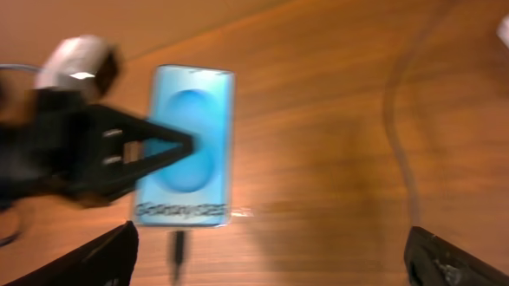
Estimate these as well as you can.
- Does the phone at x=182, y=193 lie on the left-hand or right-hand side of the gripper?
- left
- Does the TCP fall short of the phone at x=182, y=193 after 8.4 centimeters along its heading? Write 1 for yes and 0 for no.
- 1
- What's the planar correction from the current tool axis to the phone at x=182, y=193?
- 7.0 centimeters to the left, 6.1 centimeters down
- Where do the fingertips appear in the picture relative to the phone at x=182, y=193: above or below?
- below
